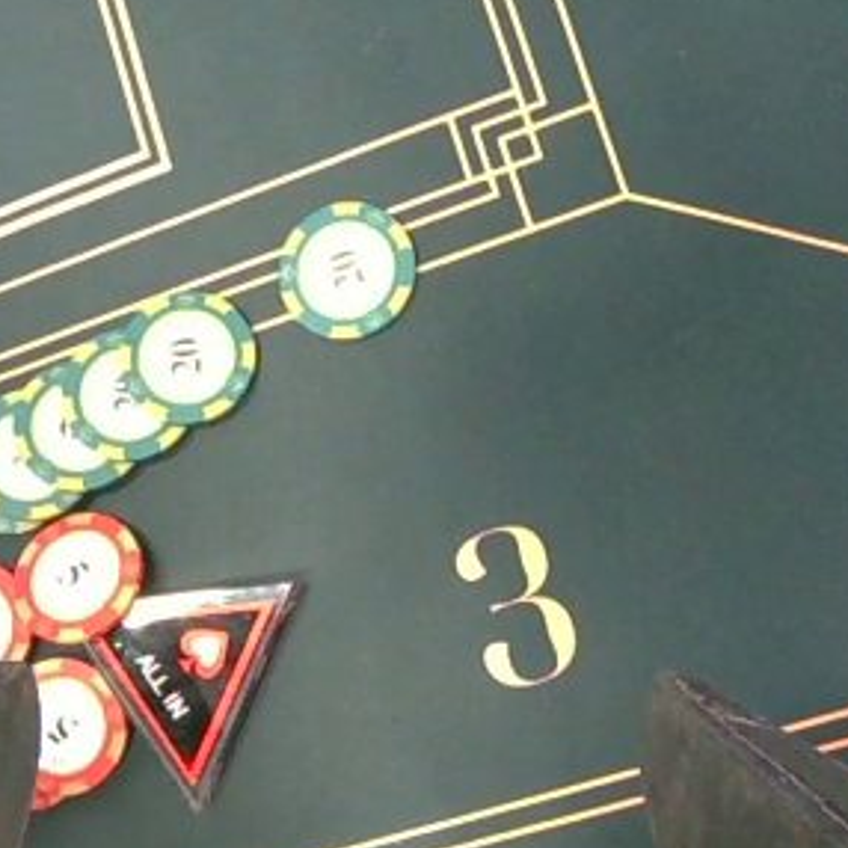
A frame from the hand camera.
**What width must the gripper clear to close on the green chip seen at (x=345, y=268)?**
4.0 centimeters

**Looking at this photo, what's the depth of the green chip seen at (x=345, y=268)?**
33.4 centimeters

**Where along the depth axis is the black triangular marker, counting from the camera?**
33.3 centimeters

